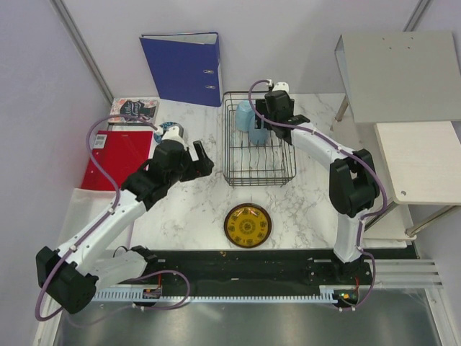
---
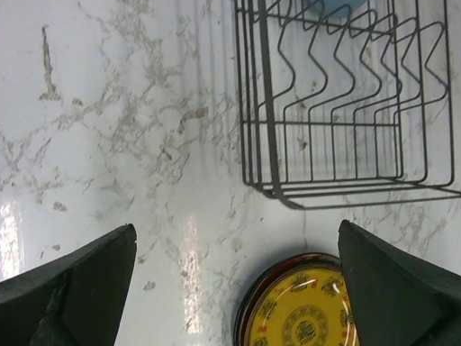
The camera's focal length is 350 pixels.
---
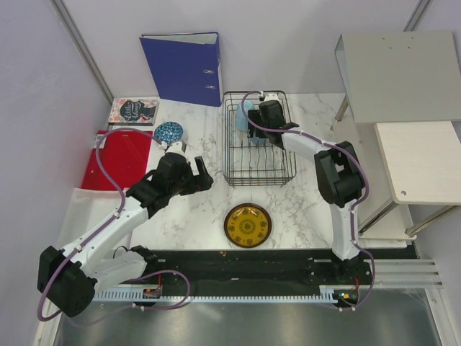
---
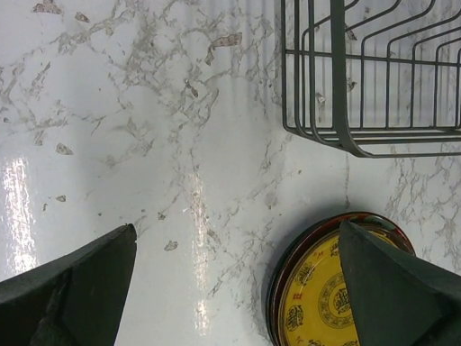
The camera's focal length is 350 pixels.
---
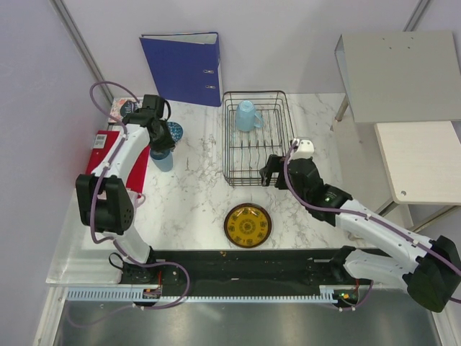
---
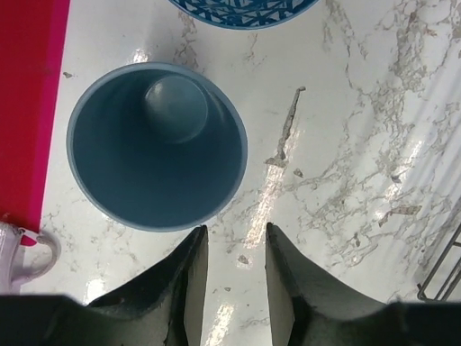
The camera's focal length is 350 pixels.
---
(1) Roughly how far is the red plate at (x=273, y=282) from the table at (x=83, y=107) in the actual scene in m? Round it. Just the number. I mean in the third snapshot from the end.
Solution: 0.20
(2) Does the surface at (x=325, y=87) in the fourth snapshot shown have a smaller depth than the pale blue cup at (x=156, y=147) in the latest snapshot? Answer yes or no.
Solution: No
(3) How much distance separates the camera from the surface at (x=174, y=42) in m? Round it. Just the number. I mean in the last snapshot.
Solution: 0.24
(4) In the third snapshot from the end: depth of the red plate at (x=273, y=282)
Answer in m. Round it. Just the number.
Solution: 0.29
